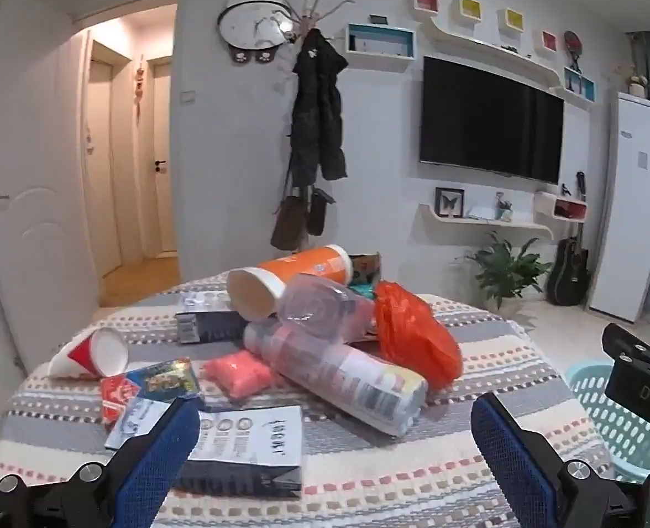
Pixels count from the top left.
distance from camera to the surface at 54,212?
Options: 0.70 metres | 1.48 metres | 0.33 metres | 0.15 metres
1.48 metres
depth check: the surface at 167,270 vs the surface at 426,146, which is farther
Options: the surface at 167,270 | the surface at 426,146
the surface at 167,270
Could you estimate how far the surface at 587,139 is from the camera?
Options: 3.47 metres | 1.88 metres
1.88 metres
The surface at 215,228 is how far from the camera?
Options: 1.80 metres | 3.51 metres
1.80 metres
Depth of the surface at 190,236 from the viewer?
Options: 3.56 metres | 1.80 metres
1.80 metres
